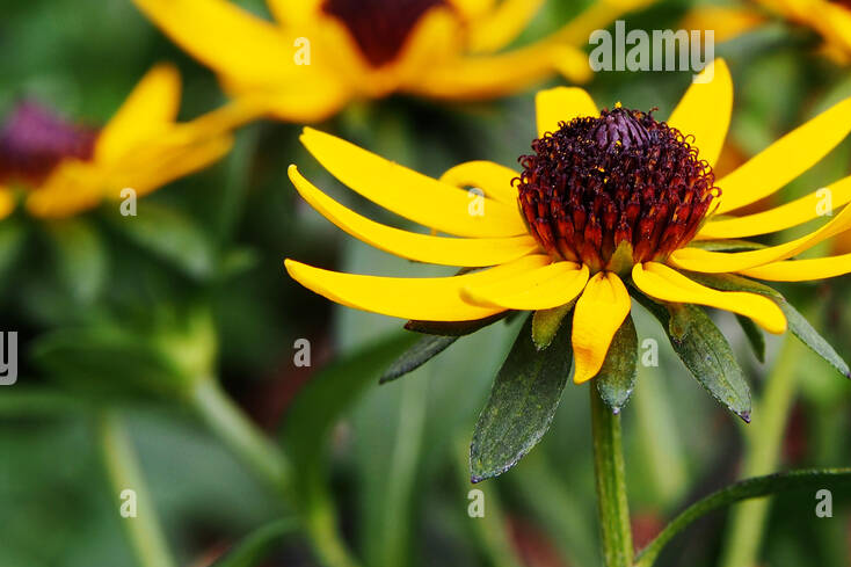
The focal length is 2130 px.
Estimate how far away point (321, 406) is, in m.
0.223
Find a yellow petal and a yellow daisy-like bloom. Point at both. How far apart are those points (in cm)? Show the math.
Yellow petal: at (412, 239), depth: about 18.5 cm
Yellow daisy-like bloom: at (606, 218), depth: about 18.7 cm
Difference in the image plane: about 1.7 cm
Depth difference = 18.7 - 18.5 = 0.2 cm
Total distance = sqrt(difference in the image plane^2 + depth difference^2) = sqrt(1.7^2 + 0.2^2) = 1.7 cm
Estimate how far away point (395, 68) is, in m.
0.235
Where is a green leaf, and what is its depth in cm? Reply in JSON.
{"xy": [766, 492], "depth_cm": 18.6}
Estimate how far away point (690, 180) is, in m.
0.192
